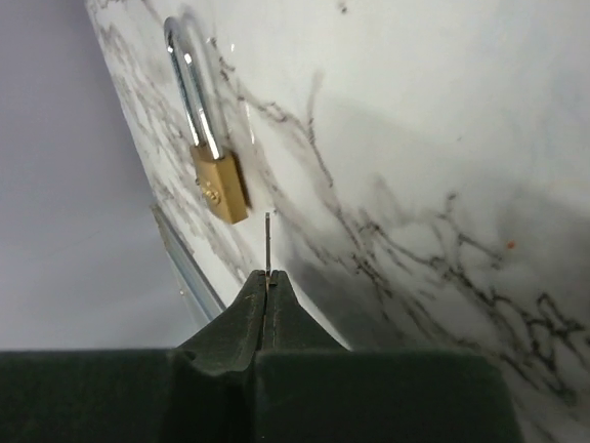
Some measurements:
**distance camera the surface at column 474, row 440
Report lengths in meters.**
approximately 0.030 meters

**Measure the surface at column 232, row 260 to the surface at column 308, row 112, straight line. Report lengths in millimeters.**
approximately 151 millimeters

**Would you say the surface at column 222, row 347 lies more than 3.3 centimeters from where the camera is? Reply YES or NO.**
YES

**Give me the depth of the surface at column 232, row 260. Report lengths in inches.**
approximately 9.2 inches

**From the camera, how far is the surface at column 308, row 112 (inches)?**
approximately 3.8 inches

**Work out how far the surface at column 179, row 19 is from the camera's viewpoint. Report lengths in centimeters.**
approximately 14.3 centimeters

